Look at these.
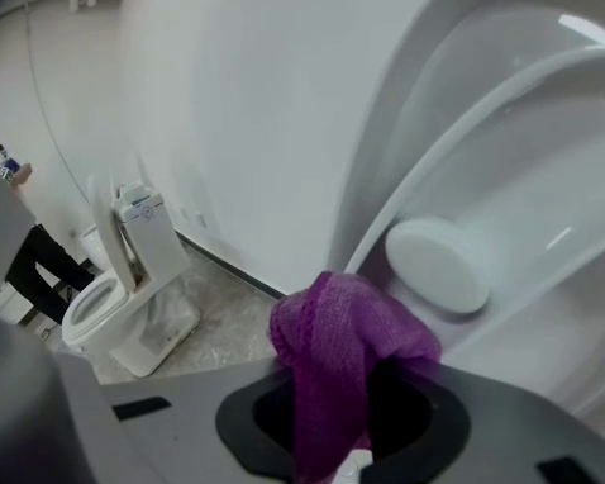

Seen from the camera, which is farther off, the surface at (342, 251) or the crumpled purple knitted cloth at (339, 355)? surface at (342, 251)
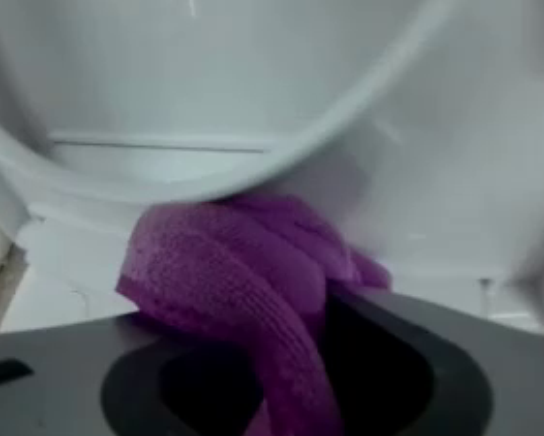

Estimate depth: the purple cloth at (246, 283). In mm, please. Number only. 88
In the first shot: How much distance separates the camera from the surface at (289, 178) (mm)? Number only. 593
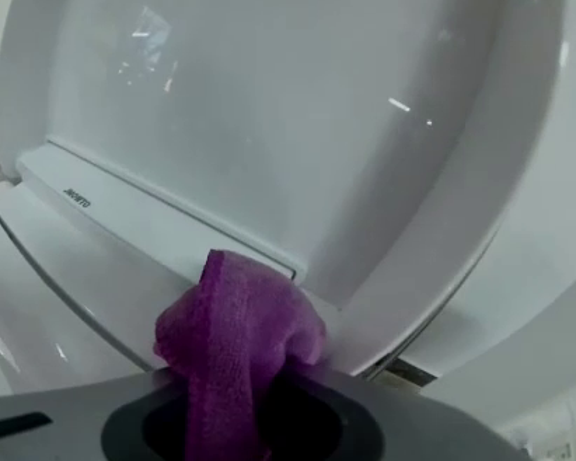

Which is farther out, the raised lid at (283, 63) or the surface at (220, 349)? raised lid at (283, 63)
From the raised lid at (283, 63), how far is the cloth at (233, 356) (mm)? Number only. 140
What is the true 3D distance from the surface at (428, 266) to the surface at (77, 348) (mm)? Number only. 188
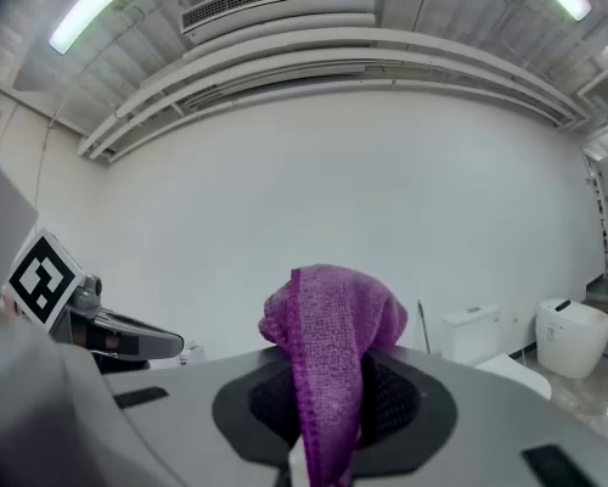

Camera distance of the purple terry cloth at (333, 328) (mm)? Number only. 78
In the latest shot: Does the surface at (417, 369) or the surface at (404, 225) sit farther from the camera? surface at (404, 225)
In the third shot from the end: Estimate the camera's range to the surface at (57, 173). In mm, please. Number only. 215
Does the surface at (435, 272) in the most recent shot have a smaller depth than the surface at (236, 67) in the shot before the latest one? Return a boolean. false
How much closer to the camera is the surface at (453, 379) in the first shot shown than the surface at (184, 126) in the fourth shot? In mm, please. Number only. 1463
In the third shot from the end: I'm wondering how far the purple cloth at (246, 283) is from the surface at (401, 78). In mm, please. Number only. 104
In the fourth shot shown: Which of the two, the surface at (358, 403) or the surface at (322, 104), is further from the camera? surface at (322, 104)
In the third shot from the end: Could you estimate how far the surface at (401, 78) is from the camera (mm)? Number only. 110
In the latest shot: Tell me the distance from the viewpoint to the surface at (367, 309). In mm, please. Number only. 89
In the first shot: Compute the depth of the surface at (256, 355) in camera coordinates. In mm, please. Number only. 835
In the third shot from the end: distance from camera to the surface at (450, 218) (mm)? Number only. 141
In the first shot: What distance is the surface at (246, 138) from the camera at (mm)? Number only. 620
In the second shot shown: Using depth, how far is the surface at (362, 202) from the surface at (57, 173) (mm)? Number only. 235
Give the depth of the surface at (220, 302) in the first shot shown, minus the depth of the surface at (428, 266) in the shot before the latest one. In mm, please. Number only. 1047
